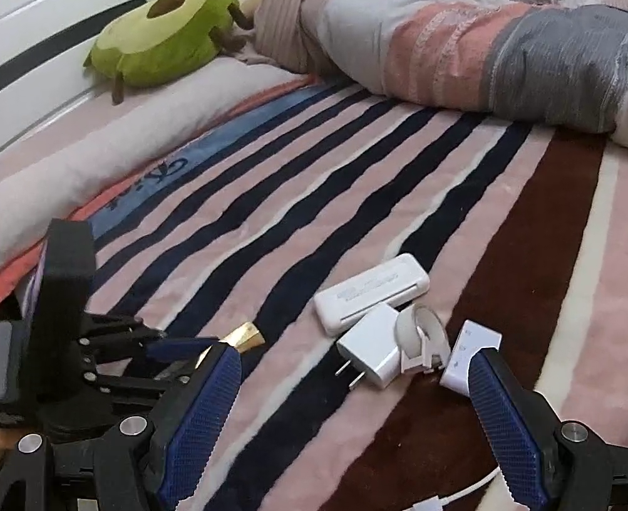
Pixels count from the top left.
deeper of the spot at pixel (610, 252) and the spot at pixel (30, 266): the spot at pixel (30, 266)
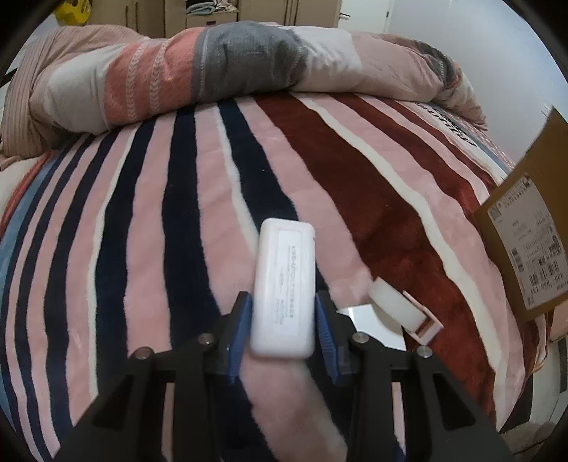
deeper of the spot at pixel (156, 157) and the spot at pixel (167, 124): the spot at pixel (167, 124)
